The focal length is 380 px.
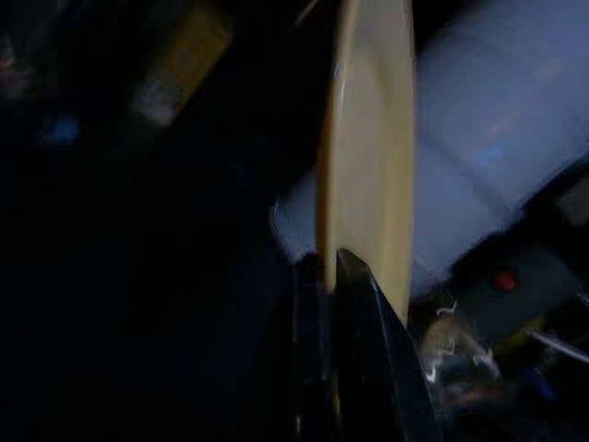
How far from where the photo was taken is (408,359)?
70mm

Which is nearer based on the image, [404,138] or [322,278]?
[322,278]

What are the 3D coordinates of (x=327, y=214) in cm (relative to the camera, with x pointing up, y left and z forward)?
(0.2, -0.8, 8.9)

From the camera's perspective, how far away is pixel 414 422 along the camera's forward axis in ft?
0.20

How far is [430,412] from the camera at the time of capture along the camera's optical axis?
6.3 cm

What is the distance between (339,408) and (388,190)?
0.17 m

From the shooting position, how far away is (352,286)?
0.08 m

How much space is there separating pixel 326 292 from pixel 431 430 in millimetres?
32

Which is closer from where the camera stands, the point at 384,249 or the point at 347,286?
the point at 347,286

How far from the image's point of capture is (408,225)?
24.0 cm

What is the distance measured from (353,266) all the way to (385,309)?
0.01 m

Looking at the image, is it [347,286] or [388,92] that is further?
[388,92]

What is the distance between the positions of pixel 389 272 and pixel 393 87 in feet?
0.35

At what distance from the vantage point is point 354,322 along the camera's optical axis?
0.07m

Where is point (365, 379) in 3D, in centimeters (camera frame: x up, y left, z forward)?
(-2.8, -1.2, 6.6)

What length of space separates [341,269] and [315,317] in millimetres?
17

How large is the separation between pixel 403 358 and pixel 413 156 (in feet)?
0.57

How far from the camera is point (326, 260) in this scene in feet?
0.29

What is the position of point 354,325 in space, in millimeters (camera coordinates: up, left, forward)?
(-20, -12, 74)

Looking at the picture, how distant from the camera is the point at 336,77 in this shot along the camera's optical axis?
0.272 ft

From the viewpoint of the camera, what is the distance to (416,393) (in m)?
0.07
